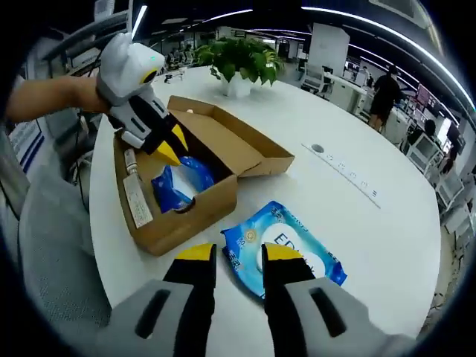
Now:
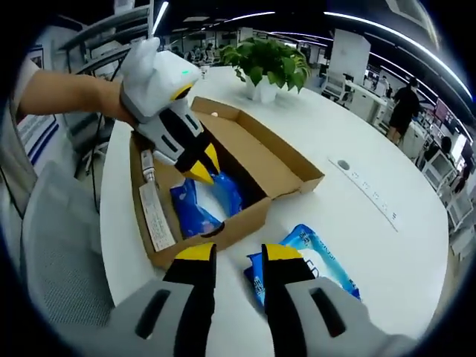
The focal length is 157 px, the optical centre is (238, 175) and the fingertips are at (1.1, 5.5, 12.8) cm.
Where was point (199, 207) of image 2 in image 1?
[175, 190]
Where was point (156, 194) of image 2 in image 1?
[139, 185]
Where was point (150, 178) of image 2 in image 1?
[133, 173]
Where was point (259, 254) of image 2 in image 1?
[231, 230]
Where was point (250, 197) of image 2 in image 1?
[219, 178]
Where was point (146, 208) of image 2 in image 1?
[129, 196]
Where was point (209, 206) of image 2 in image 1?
[184, 189]
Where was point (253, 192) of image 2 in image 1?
[222, 174]
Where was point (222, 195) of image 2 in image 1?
[195, 178]
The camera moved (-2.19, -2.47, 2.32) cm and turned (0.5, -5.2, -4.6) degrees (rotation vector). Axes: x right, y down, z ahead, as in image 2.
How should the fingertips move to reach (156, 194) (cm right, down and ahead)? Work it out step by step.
Same point in image 1: (139, 185)
Lens distortion: too large to triangulate
Depth by eye ~ 20.6 cm
Right of the camera ~ -12.0 cm
Down from the camera ~ 2.7 cm
Offset = (right, down, depth) - fingertips = (-12.0, 2.7, 20.6) - (1.1, 5.5, 12.8) = (-13.1, -2.8, 7.8) cm
Between the fingers? no
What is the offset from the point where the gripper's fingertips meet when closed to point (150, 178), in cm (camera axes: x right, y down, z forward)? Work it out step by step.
Same point in image 1: (133, 173)
Lens distortion: too large to triangulate
Depth by eye ~ 27.7 cm
Right of the camera ~ -17.4 cm
Down from the camera ~ 0.6 cm
Offset = (right, down, depth) - fingertips = (-17.4, 0.6, 27.7) - (1.1, 5.5, 12.8) = (-18.5, -4.9, 14.9) cm
Between the fingers? no
